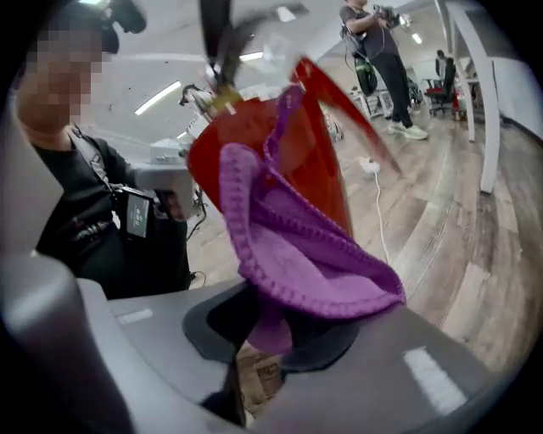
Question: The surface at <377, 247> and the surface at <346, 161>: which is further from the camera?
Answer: the surface at <346, 161>

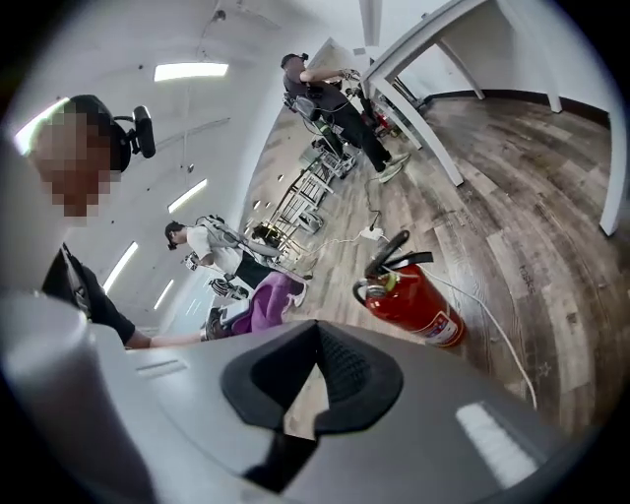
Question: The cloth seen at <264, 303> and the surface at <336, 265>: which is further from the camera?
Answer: the surface at <336, 265>

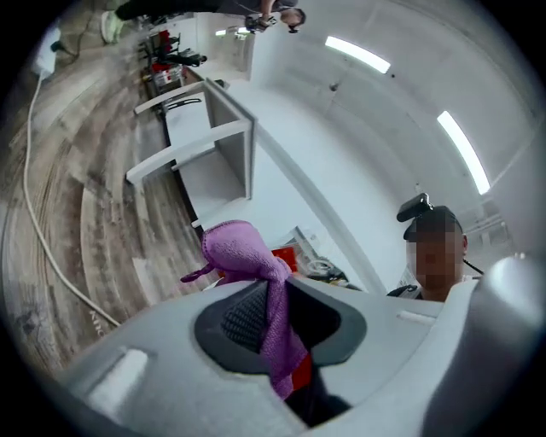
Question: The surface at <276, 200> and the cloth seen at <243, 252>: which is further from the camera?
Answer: the surface at <276, 200>

